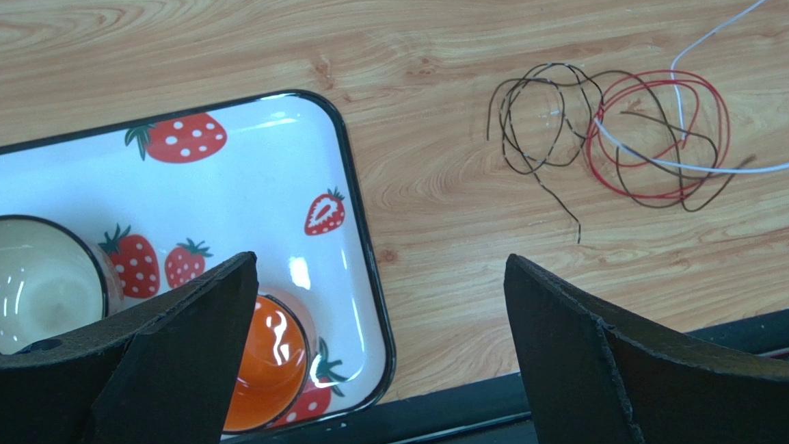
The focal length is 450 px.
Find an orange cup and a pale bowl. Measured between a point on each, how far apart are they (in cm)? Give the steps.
Orange cup: at (271, 360), depth: about 31.3 cm
Pale bowl: at (11, 283), depth: about 32.6 cm
Difference across the image: about 20.4 cm
Depth difference = 32.6 - 31.3 = 1.3 cm
Distance = sqrt(difference across the image^2 + depth difference^2) = sqrt(20.4^2 + 1.3^2) = 20.4 cm
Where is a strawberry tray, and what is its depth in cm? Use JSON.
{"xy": [247, 180], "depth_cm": 37.2}
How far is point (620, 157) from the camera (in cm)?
39.6
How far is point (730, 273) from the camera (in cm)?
38.7
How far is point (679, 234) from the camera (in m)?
0.389
